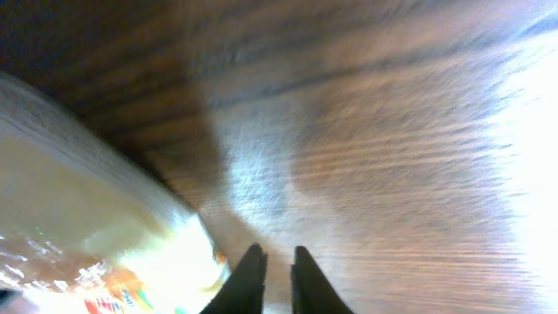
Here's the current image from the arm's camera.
Question: How far does the camera sit from the surface at 273,235 (cm)?
Answer: It's roughly 11.6 centimeters from the lens.

Question: Answer this for the image: the surface at 395,190 closer to the camera than the surface at 159,242? Write 1 for yes and 0 for no.
Answer: 1

Question: I'd like the distance from the camera to the surface at 438,220. In cm, please.
Answer: Somewhere near 8.4 centimeters.

